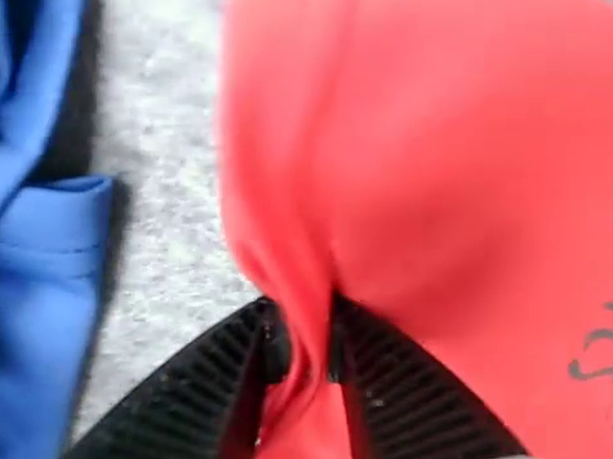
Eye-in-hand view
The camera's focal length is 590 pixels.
> How far does the surface at x=400, y=390 lie from the point of view of this shot?
It's 3.8 inches away.
> Compute the depth of the surface at x=432, y=414 in camera coordinates.
3.6 inches or so.
> distance from camera to the surface at x=431, y=406?
Close to 3.6 inches.
> Depth of the surface at x=407, y=378 from the viewer?
About 3.9 inches.
> I want to know how far the surface at x=158, y=402 is from the camera.
3.8 inches from the camera.
> how far away is the surface at x=399, y=359 from the camera in this shot
About 4.1 inches.
> Let me know the depth of the surface at x=201, y=431.
Its depth is about 3.6 inches.
